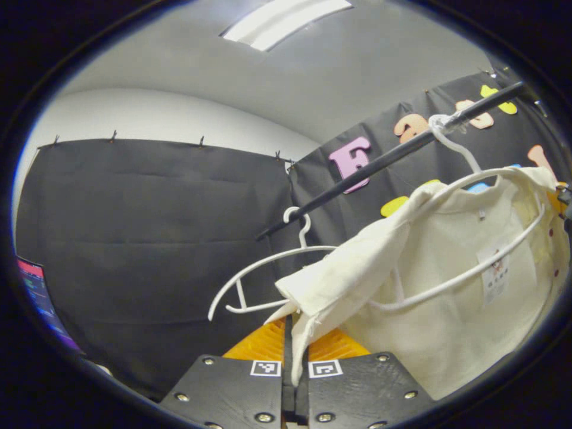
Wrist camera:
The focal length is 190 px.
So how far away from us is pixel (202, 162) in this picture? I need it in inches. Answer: 40.6 inches
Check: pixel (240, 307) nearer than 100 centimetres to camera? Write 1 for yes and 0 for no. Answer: 1
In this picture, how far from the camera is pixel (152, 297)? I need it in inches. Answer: 21.7 inches
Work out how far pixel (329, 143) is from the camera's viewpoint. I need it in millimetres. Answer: 1199 millimetres
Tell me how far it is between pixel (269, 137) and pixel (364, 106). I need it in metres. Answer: 1.329 metres
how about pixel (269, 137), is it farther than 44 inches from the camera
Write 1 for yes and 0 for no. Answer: 1
